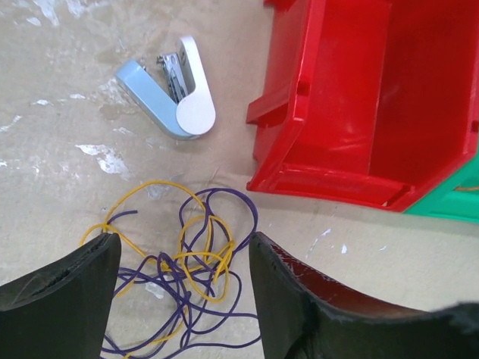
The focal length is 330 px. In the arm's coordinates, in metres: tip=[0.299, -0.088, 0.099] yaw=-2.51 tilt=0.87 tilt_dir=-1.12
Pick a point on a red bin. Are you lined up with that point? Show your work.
Red bin: pixel (374, 98)
Where the gripper would land, going straight down: (163, 222)
Gap right in the picture ≈ 0.171 m
Gap up in the picture ≈ 0.099 m
Picture right, in the arm's axes = (cos(yaw), sin(yaw)) = (cos(-2.51), sin(-2.51)) = (-0.807, -0.590)
Picture up, in the arm's axes = (-sin(yaw), cos(yaw)) = (0.590, -0.807)
Move = gap right · picture right + gap up · picture up = 0.171 · (-0.807, -0.590) + 0.099 · (0.590, -0.807) = (-0.080, -0.181) m
Goal = tip + move = (0.299, -0.088) + (-0.080, -0.181) = (0.219, -0.269) m
Length of the move = √((-0.080)² + (-0.181)²) = 0.198 m
Lined up (within 0.02 m)? 0.198 ≥ 0.02, so no
